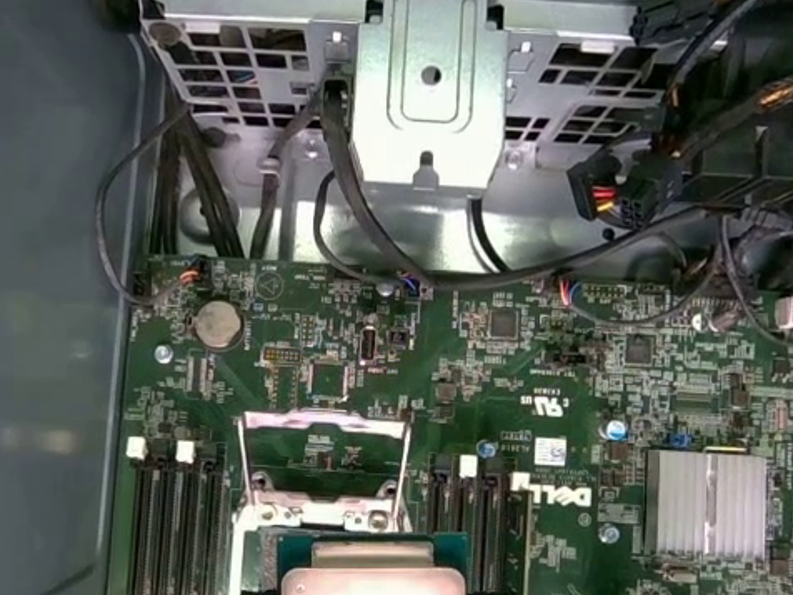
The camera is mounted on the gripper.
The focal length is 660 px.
<question>For this image, determine the depth of the cpu cover at 322,434. I need it in cm. Digits only.</question>
<answer>28.4</answer>
<question>Please give distance of the metal drive cage at 420,49 from the cpu cover at 322,434. I need it in cm. Digits only.</question>
<answer>15.4</answer>
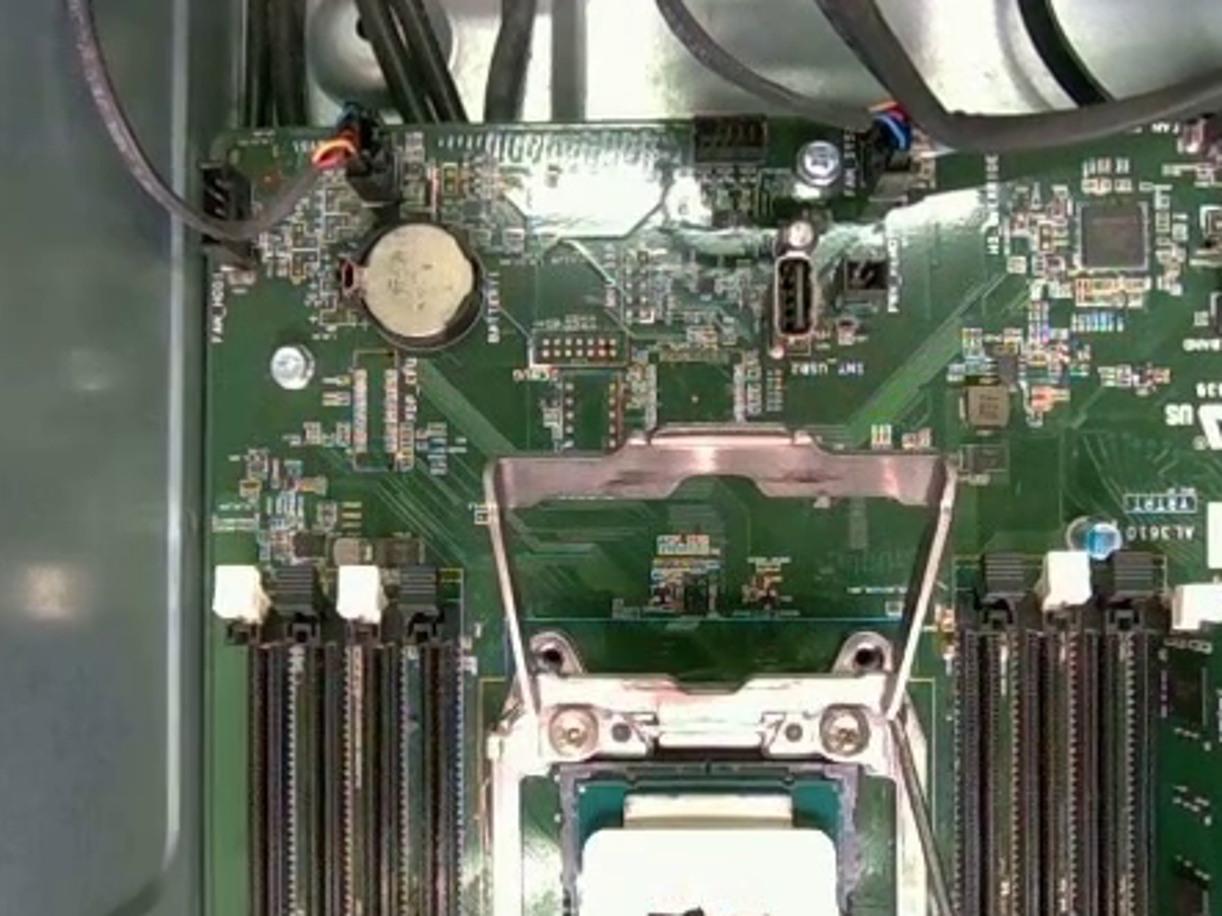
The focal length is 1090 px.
<question>For this image, determine the depth of the coin battery at 423,282. I need it in cm. Digits only.</question>
<answer>19.1</answer>
